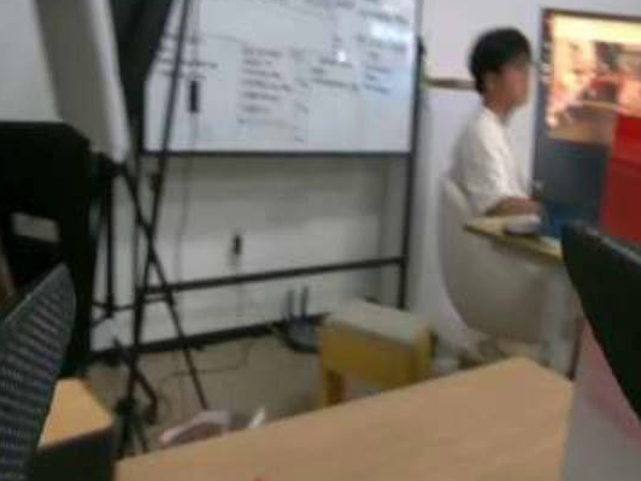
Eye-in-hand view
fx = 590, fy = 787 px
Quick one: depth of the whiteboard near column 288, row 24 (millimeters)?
roughly 2575 mm
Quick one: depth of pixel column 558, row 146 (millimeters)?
roughly 1540 mm
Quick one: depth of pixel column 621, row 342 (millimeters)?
roughly 108 mm
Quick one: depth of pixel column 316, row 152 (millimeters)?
roughly 2803 mm
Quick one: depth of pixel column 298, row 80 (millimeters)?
roughly 2663 mm
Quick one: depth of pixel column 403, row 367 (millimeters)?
roughly 2109 mm
